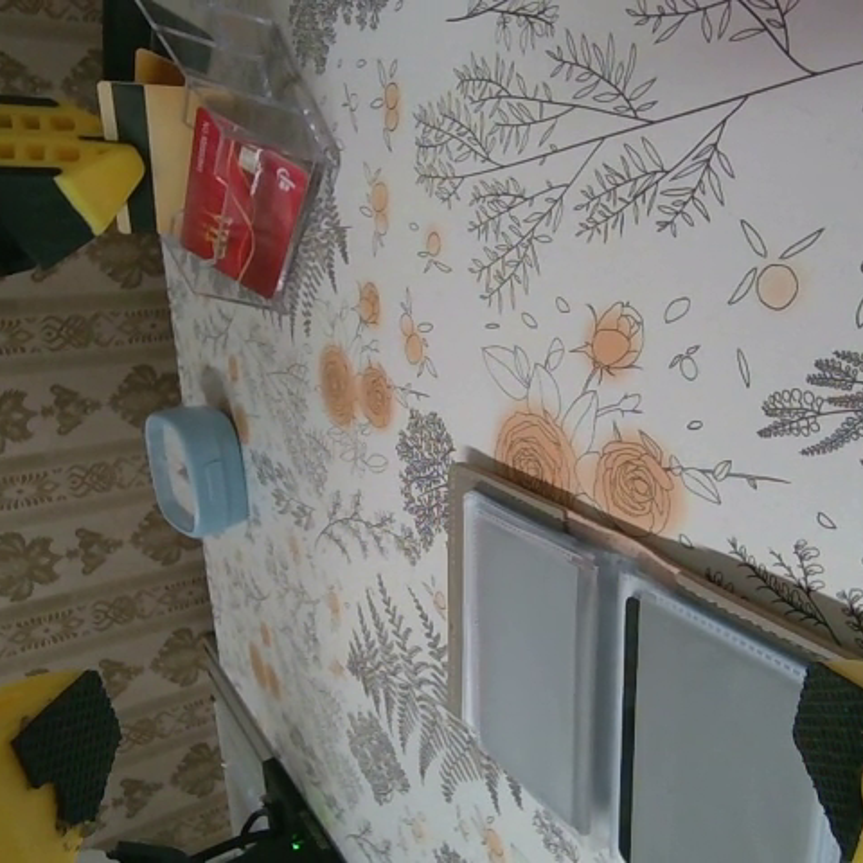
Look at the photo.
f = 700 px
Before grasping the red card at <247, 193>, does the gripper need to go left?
Yes.
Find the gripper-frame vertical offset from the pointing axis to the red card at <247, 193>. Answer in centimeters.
3.5cm up.
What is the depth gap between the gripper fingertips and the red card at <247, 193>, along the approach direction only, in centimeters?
26.6cm.
